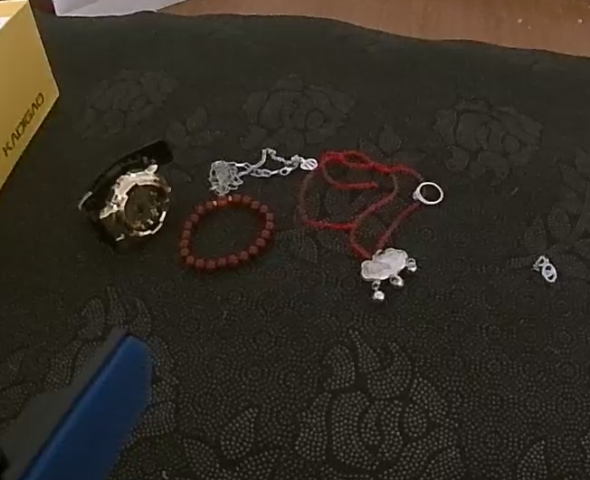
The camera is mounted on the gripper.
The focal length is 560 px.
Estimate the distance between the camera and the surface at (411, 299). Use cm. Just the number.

34.7

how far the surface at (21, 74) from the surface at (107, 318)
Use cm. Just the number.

23.3

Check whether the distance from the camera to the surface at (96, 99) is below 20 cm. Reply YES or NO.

NO.

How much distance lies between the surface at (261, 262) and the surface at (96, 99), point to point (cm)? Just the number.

25.2

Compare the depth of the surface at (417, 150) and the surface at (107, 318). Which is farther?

surface at (417, 150)

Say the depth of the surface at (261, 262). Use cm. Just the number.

37.3

